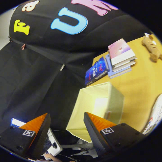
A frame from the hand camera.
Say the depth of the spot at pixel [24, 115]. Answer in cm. 58.6 cm
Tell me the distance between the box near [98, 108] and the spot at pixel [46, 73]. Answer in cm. 80.5 cm
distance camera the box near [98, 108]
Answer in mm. 440 mm
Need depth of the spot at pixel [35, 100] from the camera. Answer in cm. 72.9 cm
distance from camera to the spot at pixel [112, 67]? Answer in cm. 46.1 cm
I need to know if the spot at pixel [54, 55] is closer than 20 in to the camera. no
